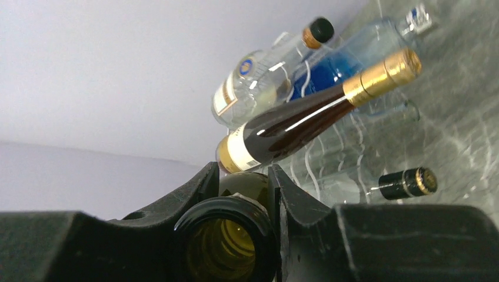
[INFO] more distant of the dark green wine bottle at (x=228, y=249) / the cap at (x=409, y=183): The cap
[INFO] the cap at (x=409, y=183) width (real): 2.7 centimeters
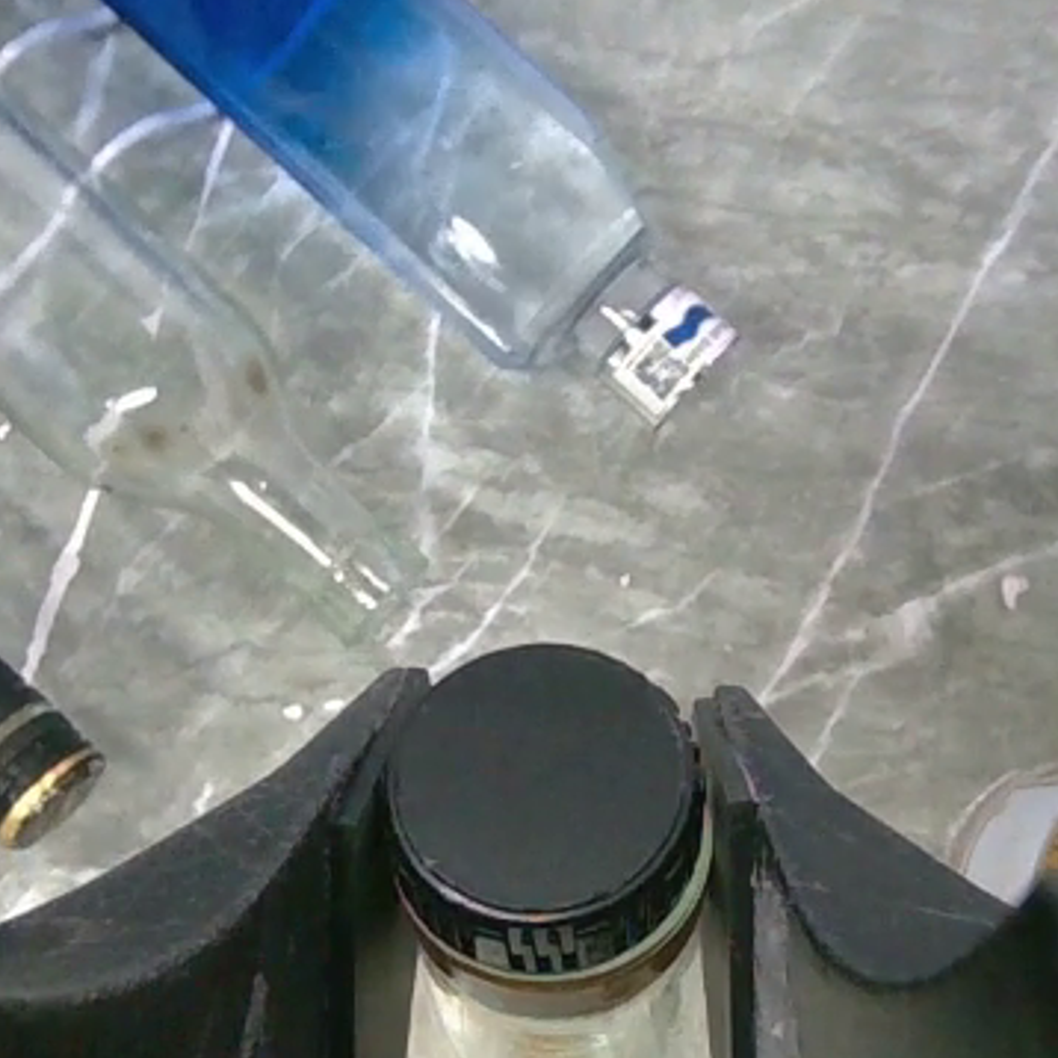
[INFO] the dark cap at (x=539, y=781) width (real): 2.7 centimeters
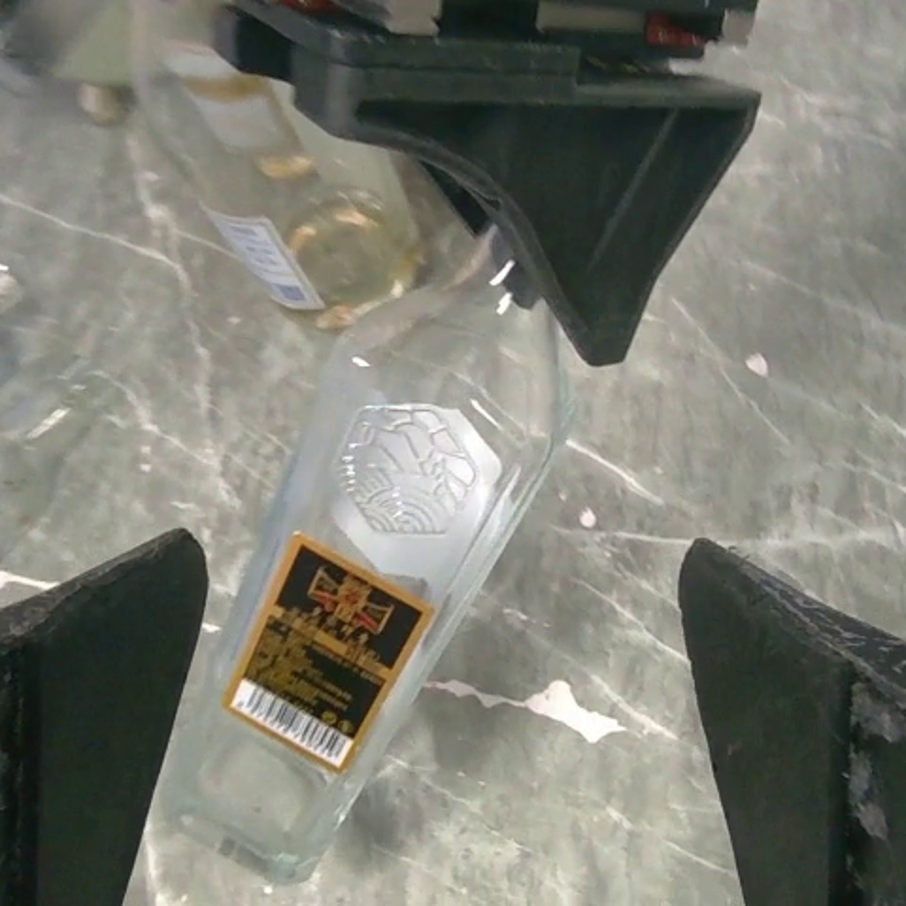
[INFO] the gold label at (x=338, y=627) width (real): 4.5 centimeters
